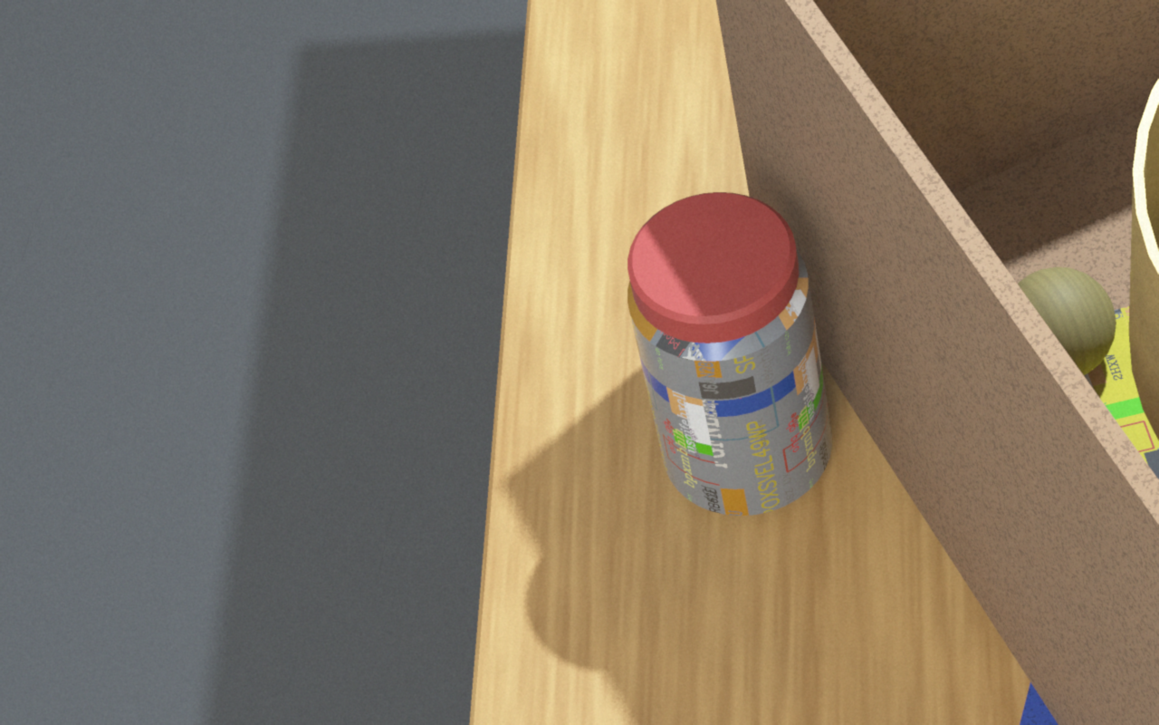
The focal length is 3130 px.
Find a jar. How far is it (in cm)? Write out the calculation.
Position in the image: (730, 352)
Edge pixels: (643, 373), (816, 334)
Size in the image = sqrt((816 - 643)^2 + (373 - 334)^2) = 177 px
Actual size ≈ 6.4 cm
Depth = focal length * actual size / size in the image = 3130 * 6.4 / 177 = 113.2 cm
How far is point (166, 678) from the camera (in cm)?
211.7
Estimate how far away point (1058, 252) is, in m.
1.239
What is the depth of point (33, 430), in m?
2.266
